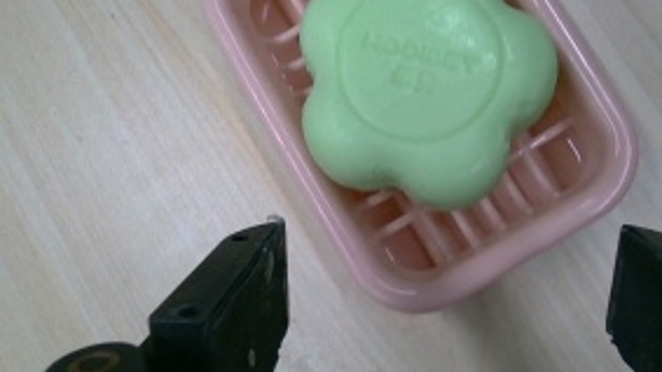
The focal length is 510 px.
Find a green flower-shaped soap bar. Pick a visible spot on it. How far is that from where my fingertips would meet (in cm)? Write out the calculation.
Where the fingertips would meet: at (439, 246), depth ≈ 11.2 cm
Green flower-shaped soap bar: at (431, 64), depth ≈ 11.8 cm
Forward = object depth - fingertip depth = 11.8 - 11.2 = 0.6 cm
Right of the fingertips ≈ -0.1 cm
Down from the fingertips ≈ -4.2 cm
Total distance = √(forward² + right² + down²) = √(0.6² + (-0.1)² + (-4.2)²) = 4.2 cm
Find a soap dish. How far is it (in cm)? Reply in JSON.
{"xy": [426, 256], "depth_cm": 15.1}
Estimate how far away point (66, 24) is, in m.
0.181
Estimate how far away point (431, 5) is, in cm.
12.0
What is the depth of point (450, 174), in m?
0.116
